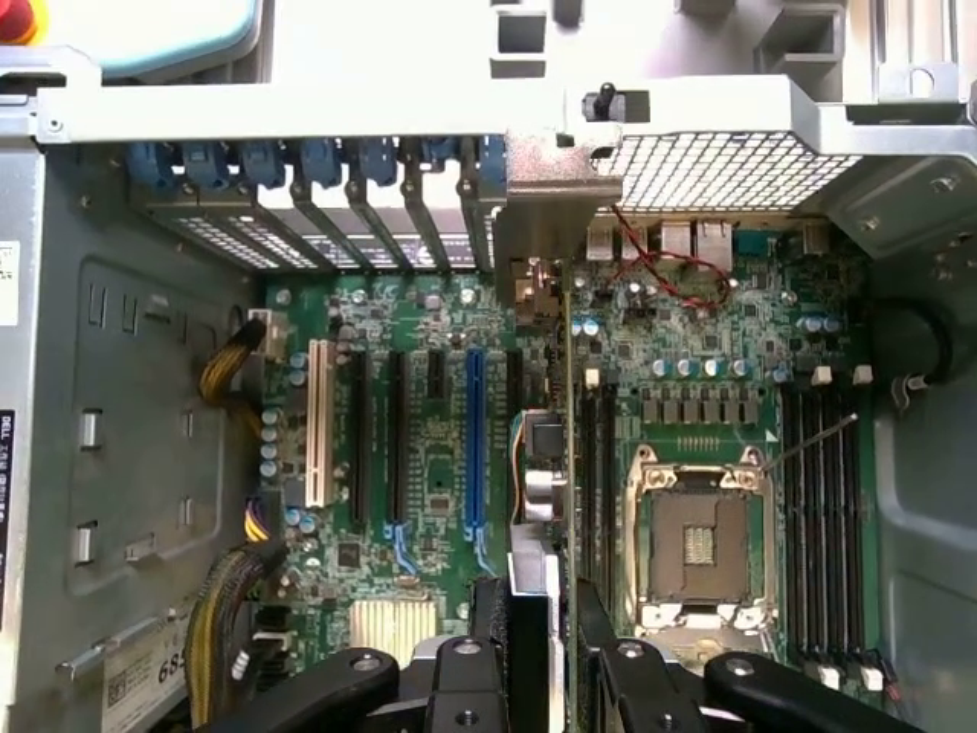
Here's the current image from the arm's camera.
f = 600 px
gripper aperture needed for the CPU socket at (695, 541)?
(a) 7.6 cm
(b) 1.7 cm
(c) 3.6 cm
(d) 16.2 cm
a
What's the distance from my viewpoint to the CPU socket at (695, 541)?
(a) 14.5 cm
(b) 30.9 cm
b
